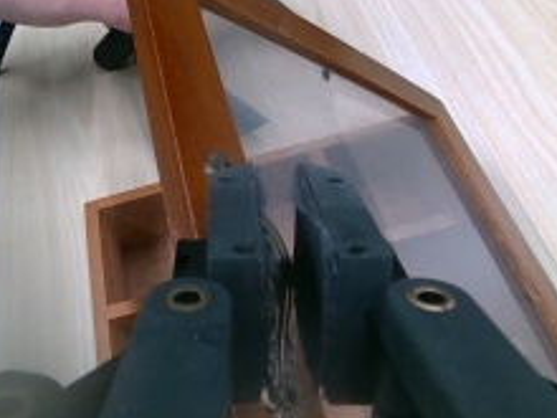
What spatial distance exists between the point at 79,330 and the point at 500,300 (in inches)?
8.76

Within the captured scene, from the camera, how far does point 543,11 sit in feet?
1.358

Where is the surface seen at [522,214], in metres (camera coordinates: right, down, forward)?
(0.140, 0.002, 0.332)

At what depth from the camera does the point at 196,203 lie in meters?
0.135

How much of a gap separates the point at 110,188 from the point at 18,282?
0.082m

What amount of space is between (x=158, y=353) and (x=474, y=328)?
0.037 meters

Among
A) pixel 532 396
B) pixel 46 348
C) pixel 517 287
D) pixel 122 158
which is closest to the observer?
pixel 532 396

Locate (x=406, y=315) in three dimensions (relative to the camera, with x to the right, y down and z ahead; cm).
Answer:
(1.6, 1.3, 7.1)

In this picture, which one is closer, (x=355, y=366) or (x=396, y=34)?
(x=355, y=366)

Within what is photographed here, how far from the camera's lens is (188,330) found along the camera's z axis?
6.5 centimetres

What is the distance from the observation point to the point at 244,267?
0.079 meters

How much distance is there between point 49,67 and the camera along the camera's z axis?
1.383 feet

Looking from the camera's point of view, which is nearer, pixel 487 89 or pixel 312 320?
pixel 312 320

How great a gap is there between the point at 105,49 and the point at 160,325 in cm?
37.6

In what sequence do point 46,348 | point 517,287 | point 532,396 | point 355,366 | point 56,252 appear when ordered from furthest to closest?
1. point 56,252
2. point 46,348
3. point 517,287
4. point 355,366
5. point 532,396

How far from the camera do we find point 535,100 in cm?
37.3

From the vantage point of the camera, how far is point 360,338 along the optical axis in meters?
0.083

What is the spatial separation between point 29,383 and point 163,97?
11.9 cm

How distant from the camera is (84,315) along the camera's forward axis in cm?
31.5

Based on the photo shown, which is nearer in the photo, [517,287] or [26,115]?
[517,287]

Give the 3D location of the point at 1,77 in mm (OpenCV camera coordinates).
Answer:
(-225, -106, 420)

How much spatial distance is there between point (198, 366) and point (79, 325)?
27.7 cm

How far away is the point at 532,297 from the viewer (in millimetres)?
283
